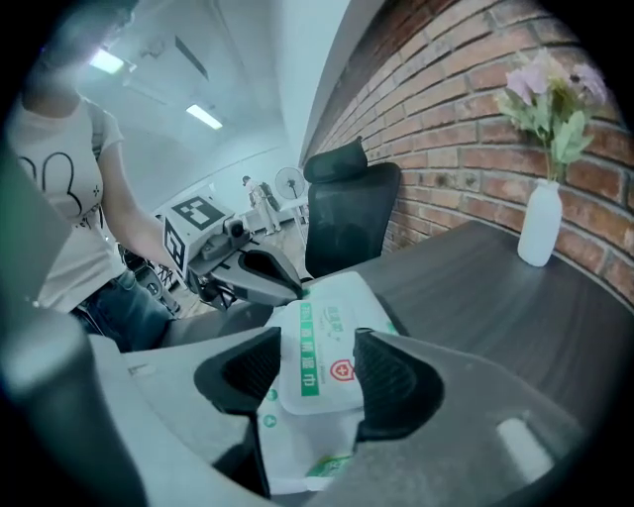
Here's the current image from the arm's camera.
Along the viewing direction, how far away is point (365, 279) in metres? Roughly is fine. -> 0.23 meters.
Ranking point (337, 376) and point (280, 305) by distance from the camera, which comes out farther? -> Point (280, 305).
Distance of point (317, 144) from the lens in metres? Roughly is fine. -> 1.53 meters.
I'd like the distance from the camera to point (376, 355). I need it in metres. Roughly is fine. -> 0.06 meters.
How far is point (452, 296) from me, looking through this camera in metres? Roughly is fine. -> 0.15 meters.
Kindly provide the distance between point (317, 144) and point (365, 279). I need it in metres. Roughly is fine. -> 1.86 meters.
